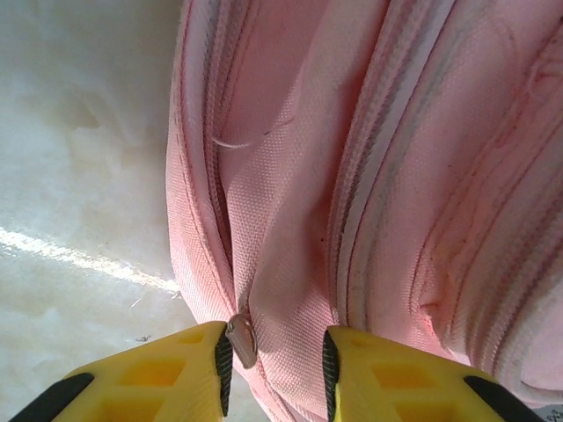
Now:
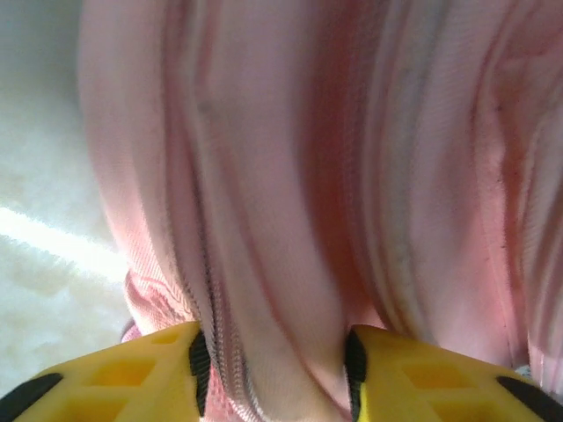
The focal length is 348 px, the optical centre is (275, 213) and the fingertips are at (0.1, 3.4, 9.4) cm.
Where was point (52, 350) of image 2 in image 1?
[51, 366]
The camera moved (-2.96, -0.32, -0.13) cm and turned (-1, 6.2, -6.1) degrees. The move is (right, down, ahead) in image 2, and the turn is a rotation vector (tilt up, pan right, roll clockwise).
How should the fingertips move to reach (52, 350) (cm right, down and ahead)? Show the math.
Match in image 1: (51, 366)
Lens distortion: small
With the camera's turn undone = (51, 366) rotated by (1, -6.2, 6.1) degrees = (-21, 343)
Parallax in x = -21 - 52 = -73 px
Pixels from centre = -21 - 275 = -296 px
Depth = (focal length · move right - pixels from centre · move ahead) / parallax = (348 · (-2.96) - (-296) · (-0.13)) / (-73) = (-1030.08 - 38.48) / (-73) = -1068.56 / (-73) = 14.6 cm
Right of the camera ≈ -9.5 cm
Down from the camera ≈ 5.9 cm
Offset = (right, down, depth) - fingertips = (-9.5, 5.9, 14.6) - (0.1, 3.4, 9.4) = (-9.6, 2.5, 5.2) cm
Between the fingers? no
